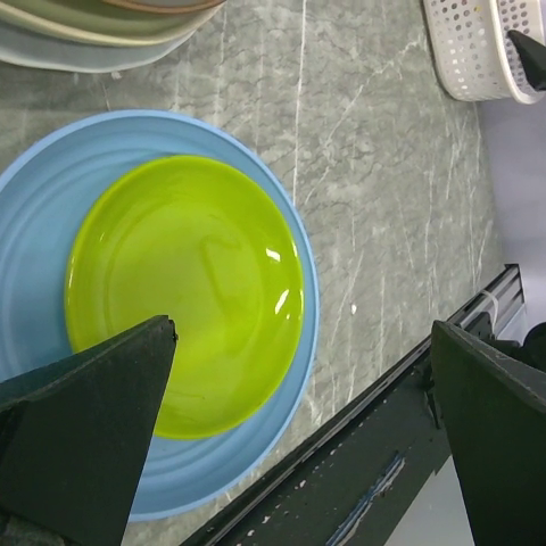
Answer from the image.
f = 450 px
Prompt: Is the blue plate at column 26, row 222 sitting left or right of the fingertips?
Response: left

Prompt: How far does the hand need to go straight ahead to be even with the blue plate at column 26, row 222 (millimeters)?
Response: 53 mm

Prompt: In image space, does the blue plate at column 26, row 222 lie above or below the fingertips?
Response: above

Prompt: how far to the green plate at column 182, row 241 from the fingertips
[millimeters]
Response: 124 mm

